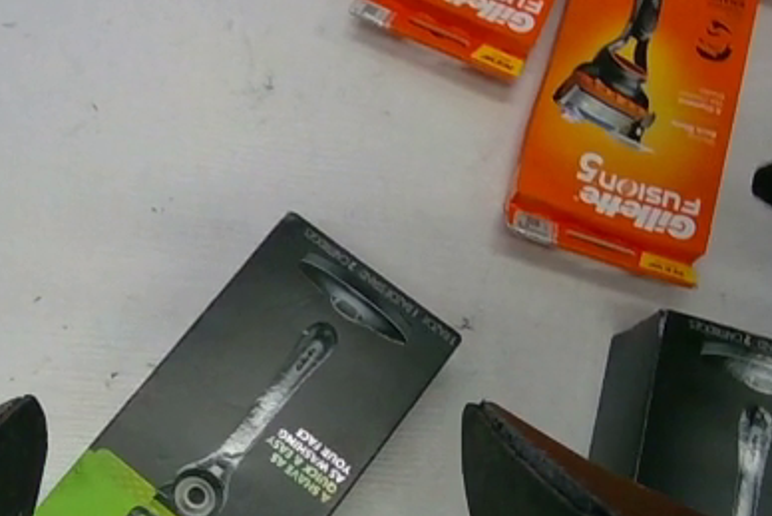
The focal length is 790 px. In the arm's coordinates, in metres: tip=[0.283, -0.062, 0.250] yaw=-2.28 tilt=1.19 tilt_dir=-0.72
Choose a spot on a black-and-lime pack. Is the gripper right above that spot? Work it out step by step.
Black-and-lime pack: pixel (217, 473)
Where the gripper would land: (259, 498)
Error right in the image ≈ -0.018 m
Error up in the image ≈ 0.010 m
Image right, in the arm's axes = (cos(yaw), sin(yaw)) = (cos(-2.28), sin(-2.28)) = (-0.651, -0.759)
Image up, in the arm's axes = (-sin(yaw), cos(yaw)) = (0.759, -0.651)
Move = error right × image right + error up × image up = -0.018 × (-0.651, -0.759) + 0.010 × (0.759, -0.651) = (0.019, 0.007) m
New position = tip + move = (0.283, -0.062) + (0.019, 0.007) = (0.302, -0.055) m
Distance to move = √(0.019² + 0.007²) = 0.02025 m
Lined up (within 0.02 m)? 0.02025 ≥ 0.02, so no
